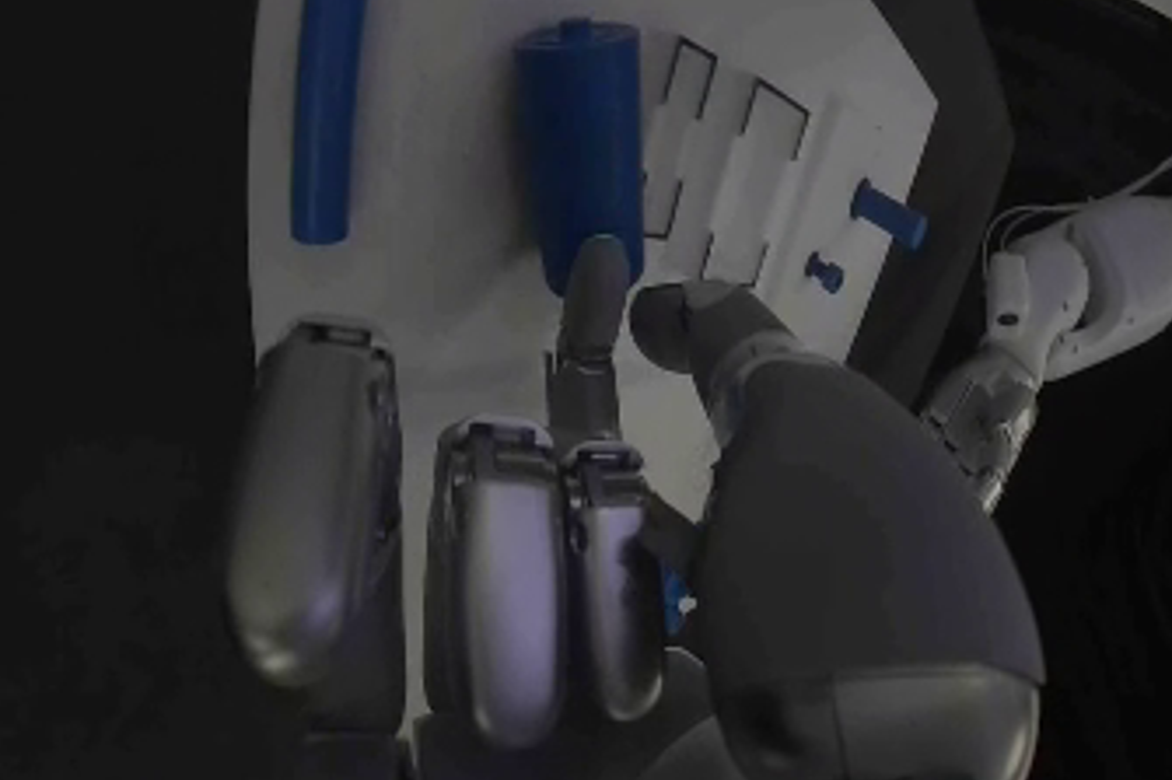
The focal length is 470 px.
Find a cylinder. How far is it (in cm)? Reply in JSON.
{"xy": [579, 78], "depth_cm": 10.0}
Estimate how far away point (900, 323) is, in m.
0.441
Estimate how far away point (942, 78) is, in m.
0.294
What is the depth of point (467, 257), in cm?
13.3
